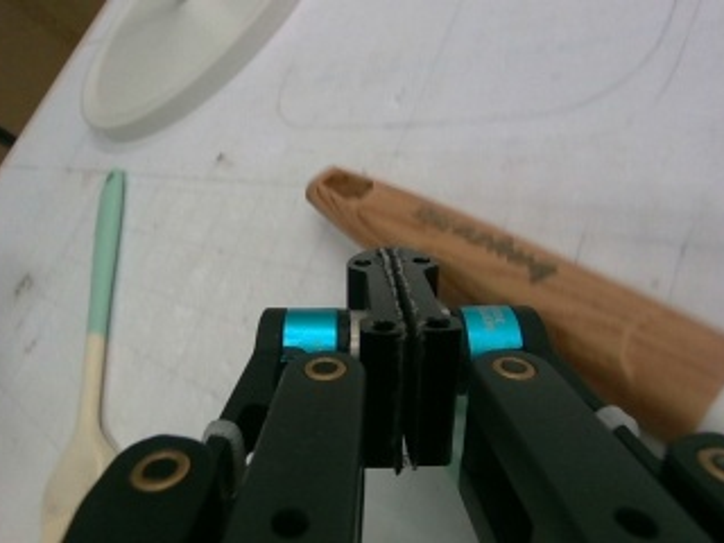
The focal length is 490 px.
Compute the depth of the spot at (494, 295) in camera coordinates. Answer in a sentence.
Looking through the camera, the spot at (494, 295) is about 9.2 cm away.

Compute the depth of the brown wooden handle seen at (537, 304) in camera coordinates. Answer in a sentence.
Looking through the camera, the brown wooden handle seen at (537, 304) is about 8.7 cm away.

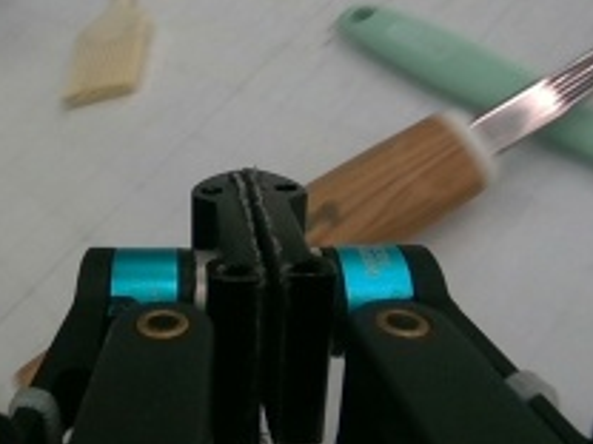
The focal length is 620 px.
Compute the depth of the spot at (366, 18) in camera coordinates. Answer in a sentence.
Looking through the camera, the spot at (366, 18) is about 20.9 cm away.

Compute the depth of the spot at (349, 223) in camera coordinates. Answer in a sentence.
Looking through the camera, the spot at (349, 223) is about 15.1 cm away.

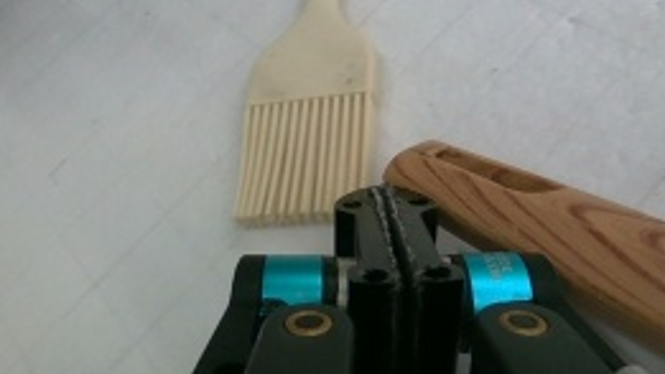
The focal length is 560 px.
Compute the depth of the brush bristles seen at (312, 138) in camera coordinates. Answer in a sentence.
Looking through the camera, the brush bristles seen at (312, 138) is about 12.1 cm away.

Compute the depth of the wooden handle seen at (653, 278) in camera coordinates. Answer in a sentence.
Looking through the camera, the wooden handle seen at (653, 278) is about 8.7 cm away.

